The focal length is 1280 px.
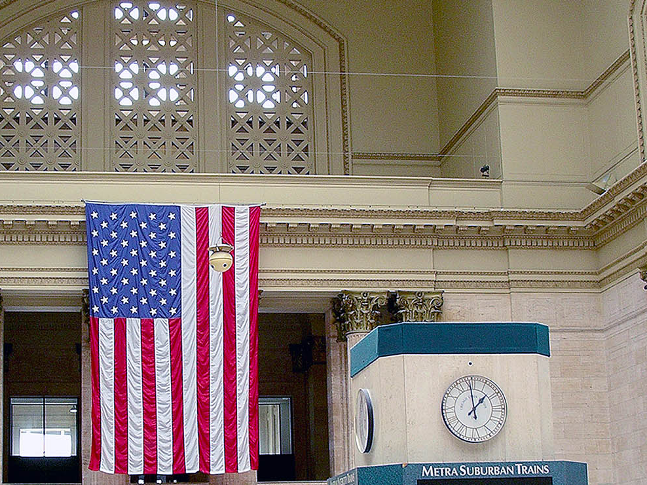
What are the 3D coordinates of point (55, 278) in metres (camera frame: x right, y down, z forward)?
(-5.88, 0.79, 27.74)

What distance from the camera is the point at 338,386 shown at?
29.4 m

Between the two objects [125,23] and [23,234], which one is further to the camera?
[125,23]

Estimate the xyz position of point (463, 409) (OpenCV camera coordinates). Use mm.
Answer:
(1111, 1330, 10320)

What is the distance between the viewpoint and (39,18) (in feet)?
108

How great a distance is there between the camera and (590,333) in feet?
97.2

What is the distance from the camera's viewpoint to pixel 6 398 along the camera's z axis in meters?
35.1

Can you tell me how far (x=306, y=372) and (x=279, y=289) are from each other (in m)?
8.90

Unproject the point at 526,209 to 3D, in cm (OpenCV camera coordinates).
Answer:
(454, -73, 2951)

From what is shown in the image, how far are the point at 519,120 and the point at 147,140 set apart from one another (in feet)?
30.0

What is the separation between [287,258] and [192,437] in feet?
15.4

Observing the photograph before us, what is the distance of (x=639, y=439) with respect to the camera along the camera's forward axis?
2783 cm

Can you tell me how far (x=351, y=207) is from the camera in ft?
94.8

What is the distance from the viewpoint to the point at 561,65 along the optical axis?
30.8 meters

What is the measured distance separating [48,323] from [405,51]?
12.3 meters

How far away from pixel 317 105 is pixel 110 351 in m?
9.93

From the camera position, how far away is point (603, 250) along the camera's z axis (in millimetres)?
29696

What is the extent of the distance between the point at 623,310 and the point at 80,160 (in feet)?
43.9

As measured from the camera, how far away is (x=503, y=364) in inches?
414

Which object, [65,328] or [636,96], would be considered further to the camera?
[65,328]

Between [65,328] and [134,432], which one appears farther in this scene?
[65,328]
